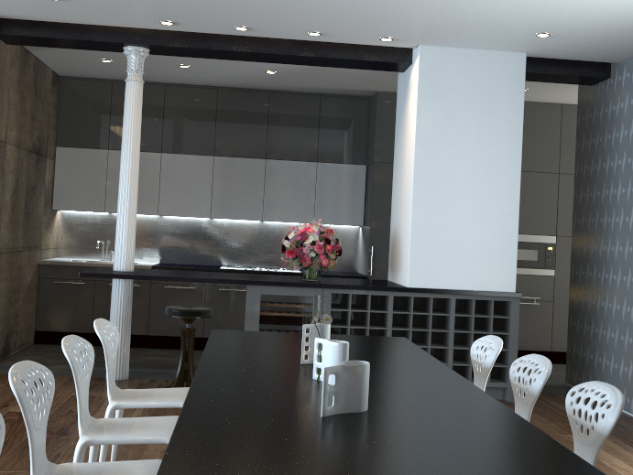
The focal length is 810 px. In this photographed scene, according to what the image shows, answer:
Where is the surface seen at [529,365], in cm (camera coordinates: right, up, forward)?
(98, -59, 377)

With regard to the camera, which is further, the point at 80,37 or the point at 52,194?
the point at 52,194

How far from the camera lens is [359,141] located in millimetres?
9506

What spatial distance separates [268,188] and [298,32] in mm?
3024

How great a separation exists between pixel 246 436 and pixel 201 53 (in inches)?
208

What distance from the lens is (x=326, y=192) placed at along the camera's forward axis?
9477 mm

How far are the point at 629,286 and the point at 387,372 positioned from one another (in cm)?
379

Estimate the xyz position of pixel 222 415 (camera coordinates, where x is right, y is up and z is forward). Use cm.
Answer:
(-31, -59, 270)

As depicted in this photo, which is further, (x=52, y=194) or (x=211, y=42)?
(x=52, y=194)

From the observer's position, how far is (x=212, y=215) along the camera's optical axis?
9374mm

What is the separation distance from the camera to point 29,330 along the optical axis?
864 centimetres

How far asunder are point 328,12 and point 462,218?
6.89 feet

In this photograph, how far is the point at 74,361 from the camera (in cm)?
344

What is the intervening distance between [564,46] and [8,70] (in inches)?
192

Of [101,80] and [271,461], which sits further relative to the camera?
[101,80]

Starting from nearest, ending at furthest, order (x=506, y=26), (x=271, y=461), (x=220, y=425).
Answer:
1. (x=271, y=461)
2. (x=220, y=425)
3. (x=506, y=26)

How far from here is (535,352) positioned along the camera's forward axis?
9.29 metres

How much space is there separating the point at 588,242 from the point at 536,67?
5.63 feet

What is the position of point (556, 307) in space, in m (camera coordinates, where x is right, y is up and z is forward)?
(2.74, -0.80, 9.29)

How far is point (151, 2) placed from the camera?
5.97 meters

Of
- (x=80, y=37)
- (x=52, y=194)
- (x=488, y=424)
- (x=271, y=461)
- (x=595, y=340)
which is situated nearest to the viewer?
(x=271, y=461)

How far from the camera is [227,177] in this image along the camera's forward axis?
9.38m

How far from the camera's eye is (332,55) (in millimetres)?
7070
